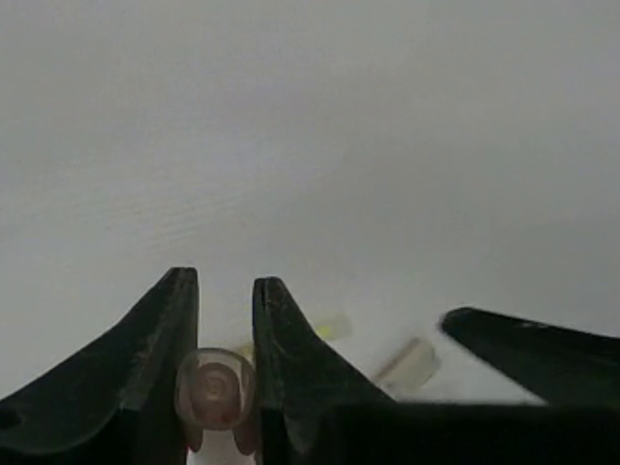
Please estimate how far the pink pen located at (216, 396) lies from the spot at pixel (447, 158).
Around 367 millimeters.

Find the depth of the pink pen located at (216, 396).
Around 109 millimeters.

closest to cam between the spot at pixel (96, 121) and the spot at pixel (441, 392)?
The spot at pixel (96, 121), it seems.

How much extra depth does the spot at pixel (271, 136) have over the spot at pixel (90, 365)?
Something like 296 millimeters.

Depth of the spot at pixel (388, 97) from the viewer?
The camera is 434 millimeters from the spot at pixel (388, 97).

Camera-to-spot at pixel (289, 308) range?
Roughly 121 millimeters.

